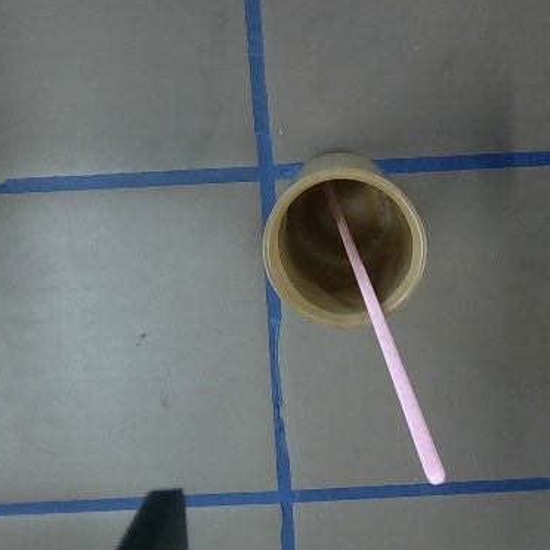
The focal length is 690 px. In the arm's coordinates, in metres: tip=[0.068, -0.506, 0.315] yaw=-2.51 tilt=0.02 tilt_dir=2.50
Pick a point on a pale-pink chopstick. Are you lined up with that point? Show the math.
Pale-pink chopstick: pixel (423, 444)
Going straight down, the gripper lands at: (361, 312)
Offset right in the picture ≈ 0.021 m
Offset up in the picture ≈ -0.031 m
Picture right, in the arm's axes = (cos(yaw), sin(yaw)) = (cos(-2.51), sin(-2.51)) = (-0.807, -0.590)
Picture up, in the arm's axes = (-sin(yaw), cos(yaw)) = (0.590, -0.807)
Move = offset right × picture right + offset up × picture up = 0.021 × (-0.807, -0.590) + (-0.031) × (0.590, -0.807) = (-0.035, 0.013) m
New position = tip + move = (0.068, -0.506) + (-0.035, 0.013) = (0.033, -0.493) m
Distance to move = √((-0.035)² + 0.013²) = 0.037 m
Lined up (within 0.02 m)? 0.037 ≥ 0.02, so no
